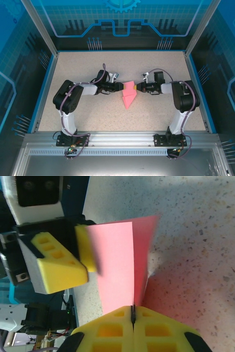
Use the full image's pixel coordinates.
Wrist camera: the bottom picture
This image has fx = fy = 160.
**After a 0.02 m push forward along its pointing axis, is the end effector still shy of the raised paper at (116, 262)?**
Yes

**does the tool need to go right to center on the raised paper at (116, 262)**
No

